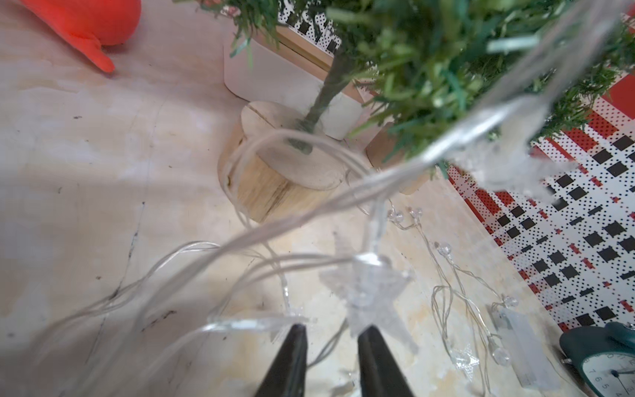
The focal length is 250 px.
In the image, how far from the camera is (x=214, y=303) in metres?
0.148

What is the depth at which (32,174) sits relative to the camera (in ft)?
0.453

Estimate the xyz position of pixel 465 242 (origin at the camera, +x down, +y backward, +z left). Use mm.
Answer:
(69, -415, -252)

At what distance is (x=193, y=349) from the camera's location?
0.130 metres

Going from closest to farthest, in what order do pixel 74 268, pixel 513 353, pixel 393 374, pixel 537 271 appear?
1. pixel 393 374
2. pixel 74 268
3. pixel 513 353
4. pixel 537 271

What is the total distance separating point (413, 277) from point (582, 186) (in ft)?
1.569

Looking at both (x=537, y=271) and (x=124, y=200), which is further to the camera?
(x=537, y=271)

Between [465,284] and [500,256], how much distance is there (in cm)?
22.5

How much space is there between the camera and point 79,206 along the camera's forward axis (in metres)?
0.141

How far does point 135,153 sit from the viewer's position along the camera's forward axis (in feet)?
0.584

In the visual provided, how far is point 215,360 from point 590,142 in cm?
69.9

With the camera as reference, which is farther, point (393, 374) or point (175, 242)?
point (175, 242)

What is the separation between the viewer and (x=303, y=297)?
18.3 centimetres

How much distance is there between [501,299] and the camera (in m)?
0.361

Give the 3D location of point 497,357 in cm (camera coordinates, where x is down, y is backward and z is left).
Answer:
(16.2, -26.7, -19.7)

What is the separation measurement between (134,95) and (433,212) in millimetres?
411

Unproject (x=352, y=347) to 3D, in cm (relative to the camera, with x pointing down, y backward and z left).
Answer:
(9.9, -17.9, -2.5)

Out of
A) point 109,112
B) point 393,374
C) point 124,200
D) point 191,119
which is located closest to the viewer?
point 393,374

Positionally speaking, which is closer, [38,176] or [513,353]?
[38,176]

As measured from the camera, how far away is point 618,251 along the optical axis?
433 millimetres

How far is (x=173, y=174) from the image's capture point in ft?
0.606

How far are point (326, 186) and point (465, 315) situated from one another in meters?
0.231

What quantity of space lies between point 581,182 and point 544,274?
7.58 inches
